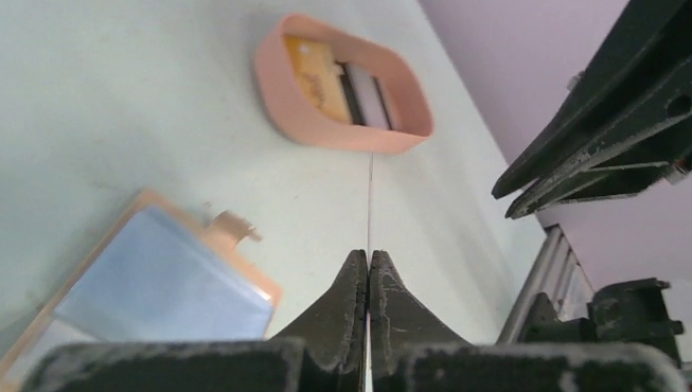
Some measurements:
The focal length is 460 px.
Q1. Compare the depth of pixel [100, 52] and pixel [181, 338]. Which is farther?
[A] pixel [181, 338]
[B] pixel [100, 52]
A1. [B]

Q2. What's the depth to pixel [6, 299]?
[A] 40.0 cm
[B] 9.8 cm
[C] 19.8 cm
A2. [C]

Q3. Report the depth value at pixel [143, 1].
[A] 31.5 cm
[B] 15.1 cm
A3. [A]

Q4. From where this photo was taken, how far away is pixel [212, 146]?
[A] 30.7 cm
[B] 15.0 cm
A4. [A]

Q5. How far do you reckon pixel [31, 313] is from pixel [100, 52]?
[A] 4.7 cm
[B] 10.4 cm
[C] 15.4 cm
[D] 7.0 cm
A5. [C]

Q6. Calculate the distance from pixel [143, 1] to pixel [181, 338].
[A] 22.5 cm
[B] 160.4 cm
[C] 43.3 cm
[D] 83.3 cm
A6. [A]

